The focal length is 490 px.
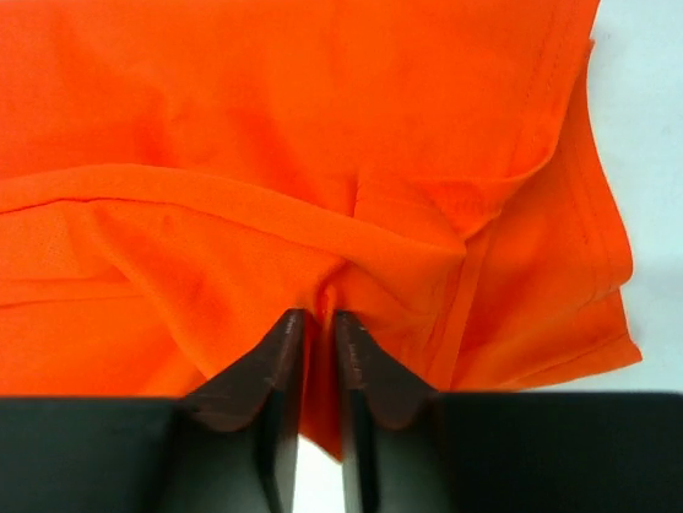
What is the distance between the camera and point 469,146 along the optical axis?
0.202 metres

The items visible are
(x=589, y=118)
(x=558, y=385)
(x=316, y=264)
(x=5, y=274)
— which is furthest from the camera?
(x=558, y=385)

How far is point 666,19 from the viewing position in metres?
0.217

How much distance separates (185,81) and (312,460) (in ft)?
0.646

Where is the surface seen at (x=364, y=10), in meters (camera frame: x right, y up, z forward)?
(0.010, 0.104, 0.203)

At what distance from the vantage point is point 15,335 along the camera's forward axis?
219mm

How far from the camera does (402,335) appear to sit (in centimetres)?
16.9

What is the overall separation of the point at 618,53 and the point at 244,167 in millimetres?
174

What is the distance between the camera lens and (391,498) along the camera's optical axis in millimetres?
52

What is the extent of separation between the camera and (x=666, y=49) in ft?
0.718

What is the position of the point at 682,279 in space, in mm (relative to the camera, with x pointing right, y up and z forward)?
(162, -11, 235)

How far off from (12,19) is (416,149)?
0.193 meters

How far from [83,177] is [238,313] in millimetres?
86

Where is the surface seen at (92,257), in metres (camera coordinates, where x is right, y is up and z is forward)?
(-0.100, 0.000, 0.189)

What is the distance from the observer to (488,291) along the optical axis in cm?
21.6

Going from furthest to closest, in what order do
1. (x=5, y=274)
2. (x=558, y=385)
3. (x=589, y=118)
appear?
(x=558, y=385) > (x=589, y=118) > (x=5, y=274)

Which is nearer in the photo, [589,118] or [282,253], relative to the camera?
[282,253]

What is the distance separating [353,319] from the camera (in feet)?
0.432

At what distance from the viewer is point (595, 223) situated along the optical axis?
21.9 cm

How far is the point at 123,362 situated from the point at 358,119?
0.152 meters

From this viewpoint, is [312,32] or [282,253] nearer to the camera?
[282,253]

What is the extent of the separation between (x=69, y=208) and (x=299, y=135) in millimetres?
98
